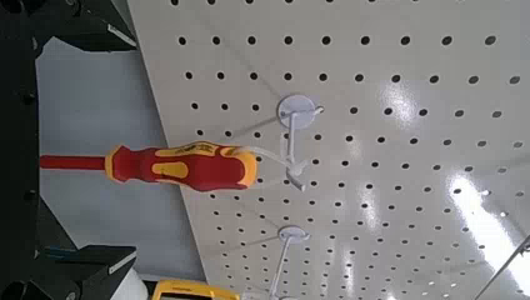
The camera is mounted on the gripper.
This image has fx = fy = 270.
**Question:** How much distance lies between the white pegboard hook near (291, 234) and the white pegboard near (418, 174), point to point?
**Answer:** Close to 16.1 centimeters.

